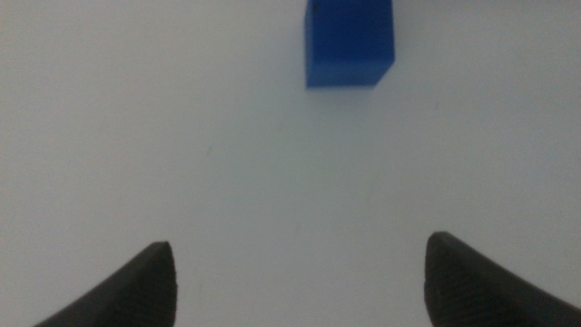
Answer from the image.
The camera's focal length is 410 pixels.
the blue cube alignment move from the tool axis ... 3.1cm to the right, then 4.3cm up
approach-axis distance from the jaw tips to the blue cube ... 15.1cm
